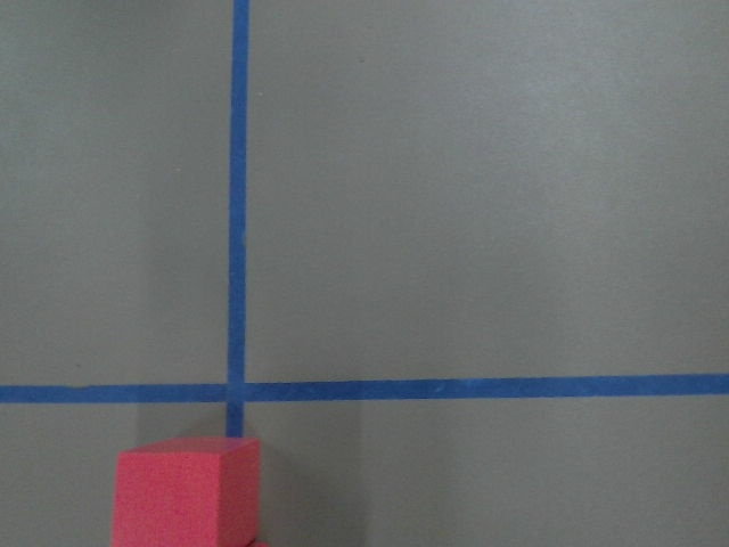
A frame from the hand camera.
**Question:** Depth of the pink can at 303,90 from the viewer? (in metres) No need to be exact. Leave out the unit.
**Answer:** Pink can not found.

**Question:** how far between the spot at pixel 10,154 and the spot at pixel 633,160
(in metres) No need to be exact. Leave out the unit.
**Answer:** 0.37

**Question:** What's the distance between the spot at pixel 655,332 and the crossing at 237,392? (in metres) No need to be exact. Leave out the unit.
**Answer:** 0.22

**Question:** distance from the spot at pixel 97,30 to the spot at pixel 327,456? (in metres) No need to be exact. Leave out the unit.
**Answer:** 0.30

